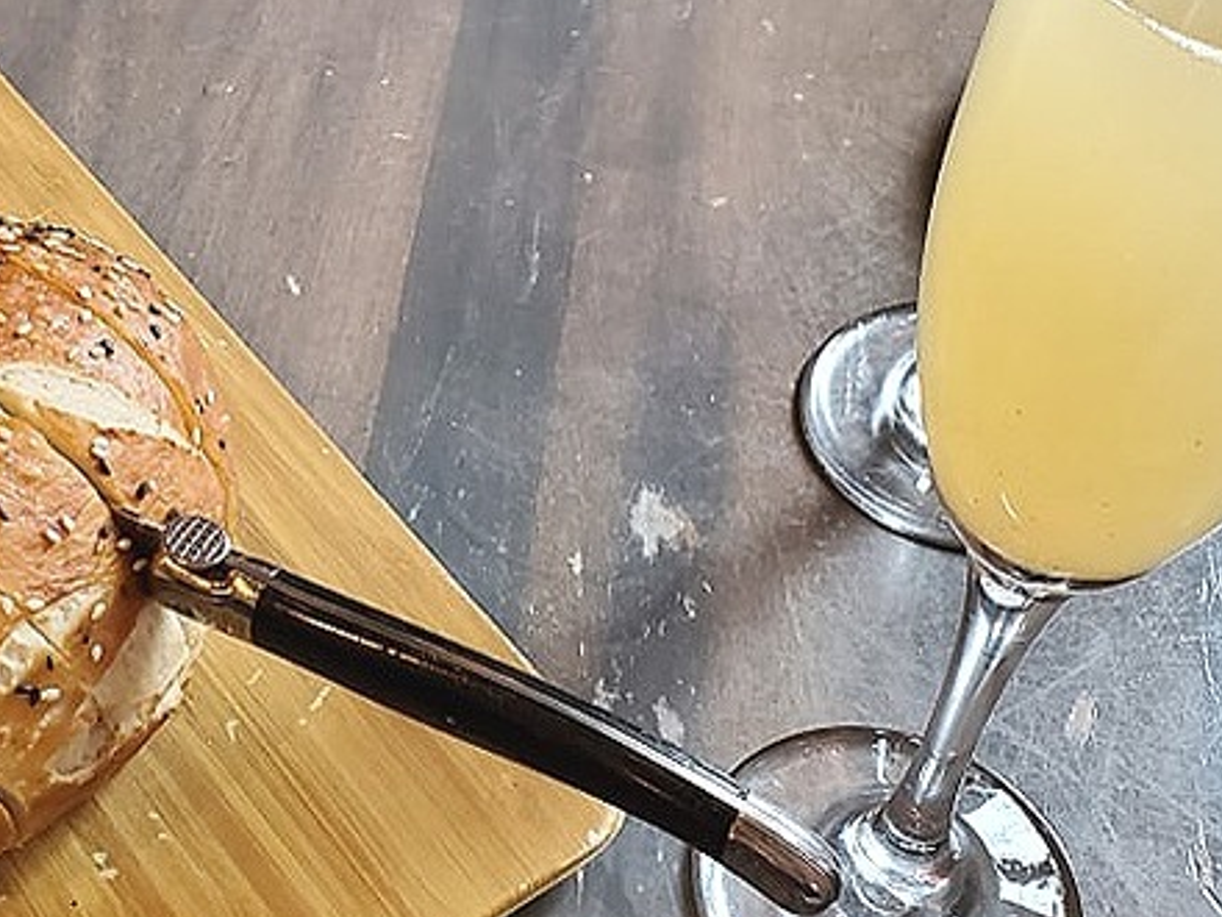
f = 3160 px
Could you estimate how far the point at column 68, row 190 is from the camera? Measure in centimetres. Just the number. 62.9
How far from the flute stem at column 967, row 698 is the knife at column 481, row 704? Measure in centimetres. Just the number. 8.3
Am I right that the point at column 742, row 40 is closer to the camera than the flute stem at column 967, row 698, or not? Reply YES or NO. NO
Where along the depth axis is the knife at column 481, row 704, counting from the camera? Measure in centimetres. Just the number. 48.1
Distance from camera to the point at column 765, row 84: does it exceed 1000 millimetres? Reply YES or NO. NO
